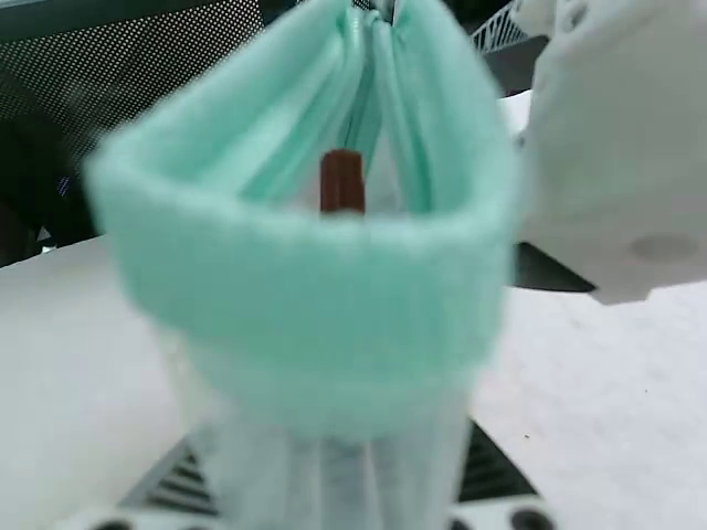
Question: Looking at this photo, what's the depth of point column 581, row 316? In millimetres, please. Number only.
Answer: 303

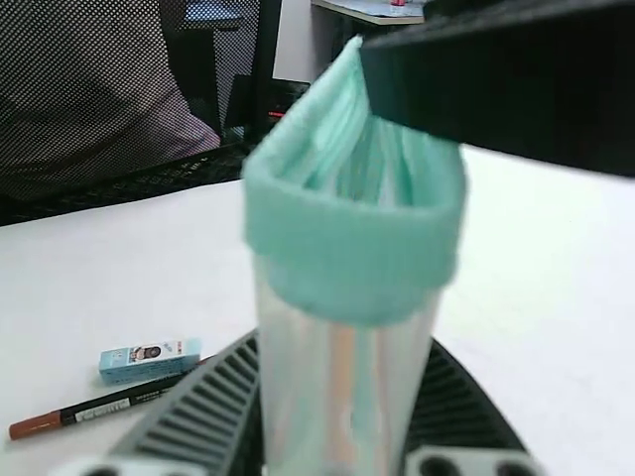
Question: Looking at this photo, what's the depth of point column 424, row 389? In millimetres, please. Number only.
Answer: 133

